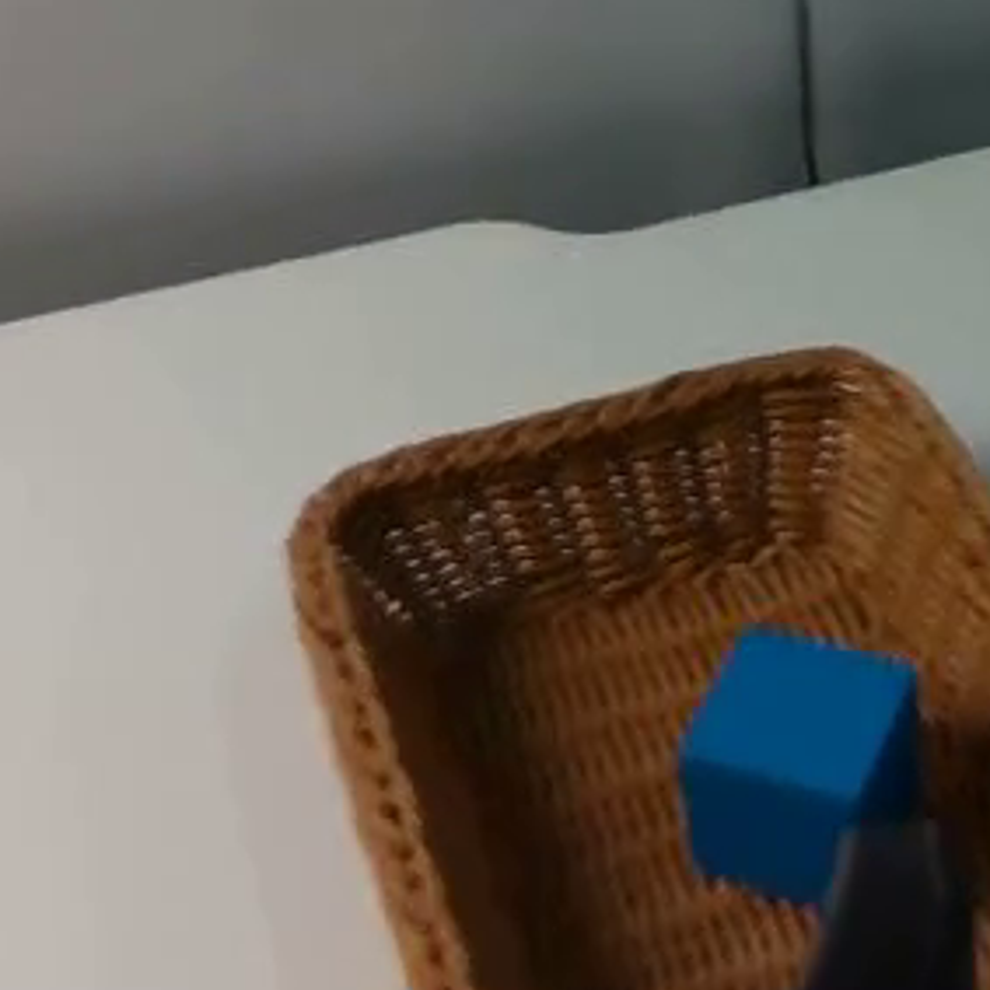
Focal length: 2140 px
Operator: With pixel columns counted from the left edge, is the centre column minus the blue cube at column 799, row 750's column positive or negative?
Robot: Negative.
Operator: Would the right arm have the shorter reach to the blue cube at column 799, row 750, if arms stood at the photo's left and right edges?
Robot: Yes.
